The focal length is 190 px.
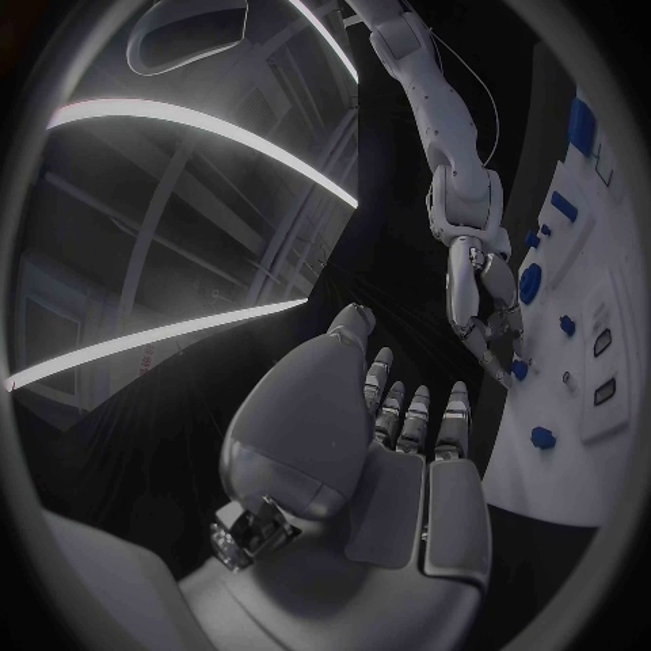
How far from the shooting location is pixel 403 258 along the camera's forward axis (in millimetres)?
1238

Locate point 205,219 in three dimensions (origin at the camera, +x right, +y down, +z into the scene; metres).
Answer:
(-1.423, -1.017, 1.741)

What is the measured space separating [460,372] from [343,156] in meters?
3.088

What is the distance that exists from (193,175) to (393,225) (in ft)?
7.068

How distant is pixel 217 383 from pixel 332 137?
306.4cm

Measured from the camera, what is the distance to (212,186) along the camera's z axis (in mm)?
1695

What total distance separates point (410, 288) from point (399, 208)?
1.710 ft

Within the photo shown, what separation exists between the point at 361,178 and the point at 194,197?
1.782 m

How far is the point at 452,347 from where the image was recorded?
96.3 cm

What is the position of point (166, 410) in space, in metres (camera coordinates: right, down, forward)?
(-0.683, 0.281, 0.574)

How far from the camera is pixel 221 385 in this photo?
30.59 inches

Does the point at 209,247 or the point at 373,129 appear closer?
the point at 373,129

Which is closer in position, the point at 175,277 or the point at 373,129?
the point at 373,129

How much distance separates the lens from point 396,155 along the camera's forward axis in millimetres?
1093

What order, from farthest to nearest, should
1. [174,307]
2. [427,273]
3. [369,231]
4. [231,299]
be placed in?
[231,299] → [174,307] → [369,231] → [427,273]

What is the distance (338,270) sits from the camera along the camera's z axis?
1516 mm

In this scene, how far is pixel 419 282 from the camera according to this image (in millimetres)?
1142

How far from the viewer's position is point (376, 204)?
1388mm

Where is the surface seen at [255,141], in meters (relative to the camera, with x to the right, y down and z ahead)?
(-0.573, -1.192, 1.128)

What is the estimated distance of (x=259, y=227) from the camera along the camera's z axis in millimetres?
2331

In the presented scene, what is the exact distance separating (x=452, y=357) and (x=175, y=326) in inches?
77.58

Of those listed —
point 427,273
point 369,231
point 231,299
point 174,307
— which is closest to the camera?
point 427,273

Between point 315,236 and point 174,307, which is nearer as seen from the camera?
point 174,307
